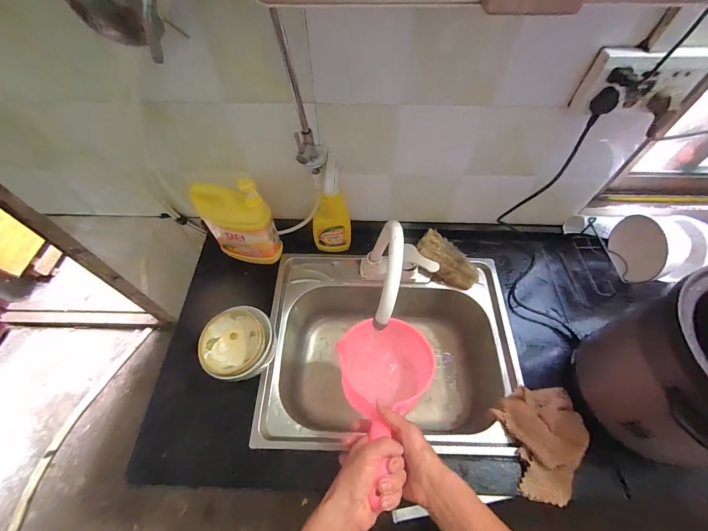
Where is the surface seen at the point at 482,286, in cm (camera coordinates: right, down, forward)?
(30.2, 4.9, 71.6)

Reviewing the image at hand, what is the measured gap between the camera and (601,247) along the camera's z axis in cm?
67.2

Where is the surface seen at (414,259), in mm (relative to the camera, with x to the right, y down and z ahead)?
(125, -12, 630)

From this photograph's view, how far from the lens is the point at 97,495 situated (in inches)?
42.60

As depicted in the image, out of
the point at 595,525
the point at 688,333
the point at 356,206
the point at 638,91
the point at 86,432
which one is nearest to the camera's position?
the point at 688,333

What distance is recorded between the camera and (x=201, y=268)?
0.732 m

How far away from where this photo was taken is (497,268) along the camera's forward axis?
736 mm

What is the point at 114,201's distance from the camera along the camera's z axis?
1.200 metres

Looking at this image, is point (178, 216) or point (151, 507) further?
point (151, 507)

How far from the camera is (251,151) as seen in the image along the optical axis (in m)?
0.609

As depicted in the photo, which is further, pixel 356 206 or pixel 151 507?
pixel 151 507

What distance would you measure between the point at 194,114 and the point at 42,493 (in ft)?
4.648

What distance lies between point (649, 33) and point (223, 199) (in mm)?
692

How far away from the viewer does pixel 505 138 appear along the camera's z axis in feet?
1.793

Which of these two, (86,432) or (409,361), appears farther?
(86,432)

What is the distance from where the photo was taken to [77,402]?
1210 millimetres

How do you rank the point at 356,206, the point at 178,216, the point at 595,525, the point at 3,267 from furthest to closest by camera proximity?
1. the point at 3,267
2. the point at 595,525
3. the point at 178,216
4. the point at 356,206

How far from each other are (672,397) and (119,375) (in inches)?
65.75

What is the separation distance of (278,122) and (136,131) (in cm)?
24.4

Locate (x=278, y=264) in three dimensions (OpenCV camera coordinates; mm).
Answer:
(-179, -2, 722)

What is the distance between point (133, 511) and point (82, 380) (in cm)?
55.7

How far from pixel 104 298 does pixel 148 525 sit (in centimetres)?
105.5

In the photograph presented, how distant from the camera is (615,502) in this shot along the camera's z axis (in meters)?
1.009
